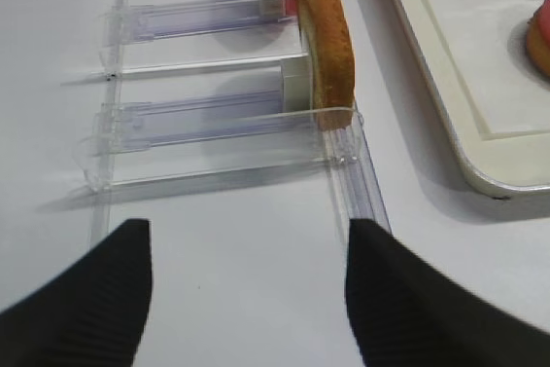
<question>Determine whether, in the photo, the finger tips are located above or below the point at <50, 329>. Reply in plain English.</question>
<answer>In the photo, the finger tips are above the point at <50, 329>.</answer>
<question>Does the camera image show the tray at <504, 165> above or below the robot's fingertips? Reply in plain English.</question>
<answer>In the camera image, the tray at <504, 165> is above the robot's fingertips.</answer>
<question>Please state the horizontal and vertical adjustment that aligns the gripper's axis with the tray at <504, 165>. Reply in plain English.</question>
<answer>It's 16.7 centimeters to the right and 5.7 centimeters down.</answer>
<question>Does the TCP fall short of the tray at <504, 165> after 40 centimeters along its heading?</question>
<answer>no</answer>
